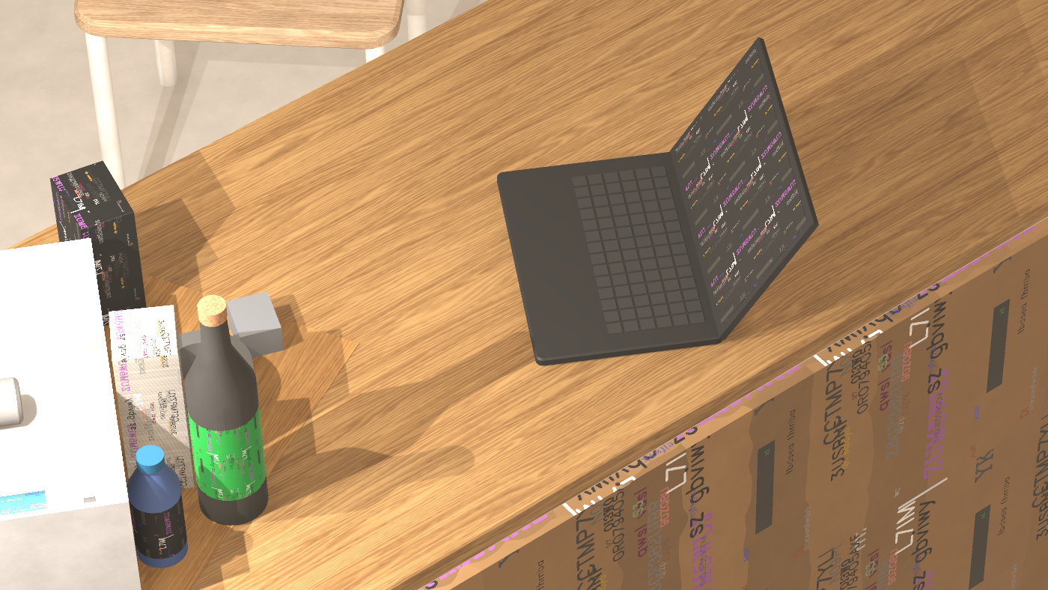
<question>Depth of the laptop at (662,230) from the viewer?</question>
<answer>4.48 m</answer>
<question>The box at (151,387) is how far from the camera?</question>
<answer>4.11 m</answer>
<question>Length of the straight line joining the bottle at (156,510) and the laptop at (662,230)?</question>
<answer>0.74 m</answer>
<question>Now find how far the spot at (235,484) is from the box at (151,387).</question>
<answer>0.14 m</answer>
